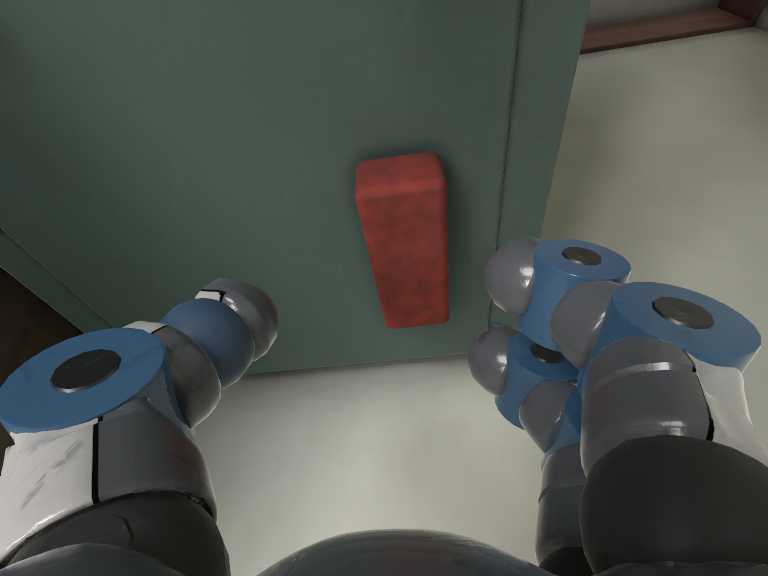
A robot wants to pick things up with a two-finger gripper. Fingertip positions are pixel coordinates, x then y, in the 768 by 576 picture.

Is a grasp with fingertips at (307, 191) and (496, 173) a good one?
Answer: Yes

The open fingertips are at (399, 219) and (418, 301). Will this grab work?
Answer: No

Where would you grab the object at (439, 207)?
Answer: [[349, 248], [467, 234]]

